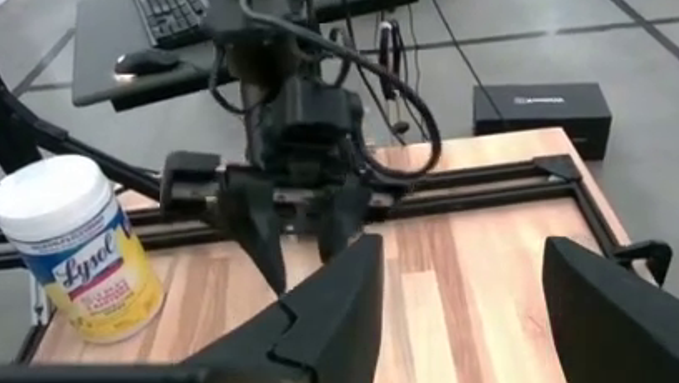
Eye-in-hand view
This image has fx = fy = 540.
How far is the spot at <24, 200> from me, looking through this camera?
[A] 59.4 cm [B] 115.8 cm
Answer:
A
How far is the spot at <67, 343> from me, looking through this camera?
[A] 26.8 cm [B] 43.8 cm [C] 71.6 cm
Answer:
C
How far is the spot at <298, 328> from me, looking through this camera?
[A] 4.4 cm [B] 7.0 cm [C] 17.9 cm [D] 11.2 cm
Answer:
B
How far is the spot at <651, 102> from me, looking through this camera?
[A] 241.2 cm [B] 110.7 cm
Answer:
A
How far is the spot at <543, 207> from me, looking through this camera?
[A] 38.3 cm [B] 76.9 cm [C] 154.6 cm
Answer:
B
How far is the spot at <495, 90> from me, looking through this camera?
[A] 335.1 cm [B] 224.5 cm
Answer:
B
